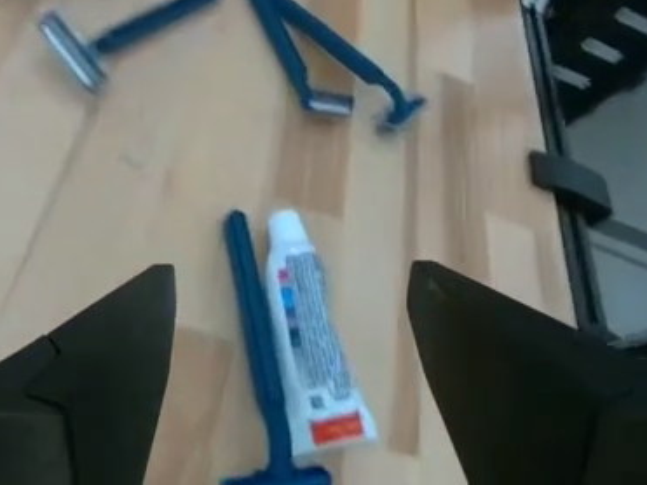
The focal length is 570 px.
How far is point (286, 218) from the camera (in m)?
0.266
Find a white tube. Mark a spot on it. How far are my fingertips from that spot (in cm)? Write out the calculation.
Where the fingertips would meet: pixel (300, 275), depth ~ 11.0 cm
White tube: pixel (332, 423), depth ~ 22.4 cm
Ahead = object depth - fingertip depth = 22.4 - 11.0 = 11.4 cm
Right of the fingertips ~ 2.3 cm
Down from the fingertips ~ 7.9 cm
Distance = sqrt(ahead**2 + right**2 + down**2) = sqrt(11.4**2 + 2.3**2 + 7.9**2) = 14.1 cm
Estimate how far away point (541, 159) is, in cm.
36.6
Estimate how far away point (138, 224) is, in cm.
25.2
